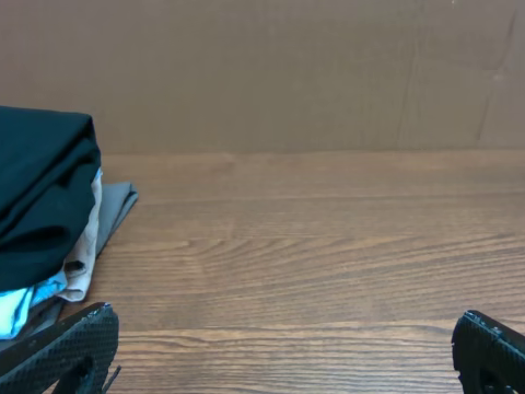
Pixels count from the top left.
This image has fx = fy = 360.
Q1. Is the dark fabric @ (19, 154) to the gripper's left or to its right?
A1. left

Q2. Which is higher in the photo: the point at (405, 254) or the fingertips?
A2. the point at (405, 254)

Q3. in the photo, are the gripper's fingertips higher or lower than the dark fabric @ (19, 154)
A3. lower

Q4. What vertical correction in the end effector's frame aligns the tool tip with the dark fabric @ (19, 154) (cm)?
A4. 3.1 down

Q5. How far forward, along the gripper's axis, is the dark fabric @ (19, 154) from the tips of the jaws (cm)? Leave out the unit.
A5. 22.6

